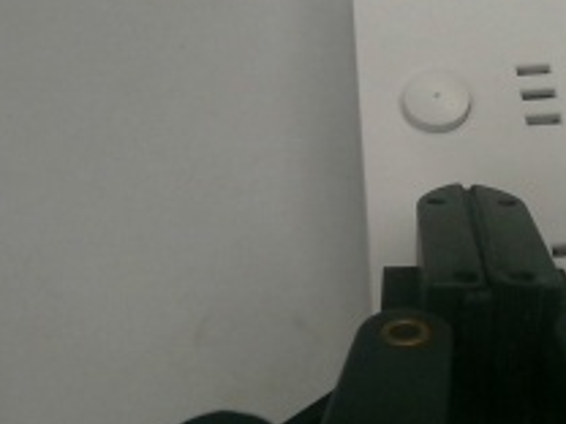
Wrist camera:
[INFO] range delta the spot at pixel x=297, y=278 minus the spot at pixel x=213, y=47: -3cm.
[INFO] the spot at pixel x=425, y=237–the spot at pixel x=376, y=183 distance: 4cm.
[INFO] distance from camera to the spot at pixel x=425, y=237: 8cm.
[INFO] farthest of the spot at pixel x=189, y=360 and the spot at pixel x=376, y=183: The spot at pixel x=189, y=360.
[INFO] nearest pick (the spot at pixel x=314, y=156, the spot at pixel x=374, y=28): The spot at pixel x=374, y=28.
